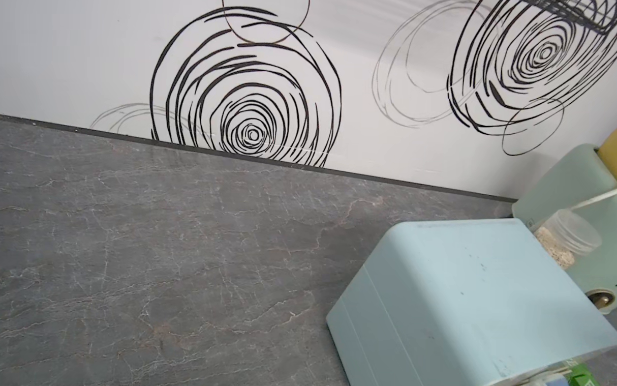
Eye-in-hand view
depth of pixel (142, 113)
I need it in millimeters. From the viewpoint of this photo, pixel (142, 113) is 528 mm away.
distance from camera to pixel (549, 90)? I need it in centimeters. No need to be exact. The camera sees pixel (549, 90) at a depth of 70 cm.
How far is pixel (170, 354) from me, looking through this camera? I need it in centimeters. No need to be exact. The estimated depth of pixel (170, 354) from the camera is 31 cm.
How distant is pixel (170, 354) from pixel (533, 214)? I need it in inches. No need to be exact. The distance separating pixel (533, 214) and pixel (170, 354) is roughly 25 in.
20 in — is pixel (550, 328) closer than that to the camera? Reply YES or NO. YES.
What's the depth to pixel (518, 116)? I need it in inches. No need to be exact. The estimated depth of pixel (518, 116) from the camera is 28 in.
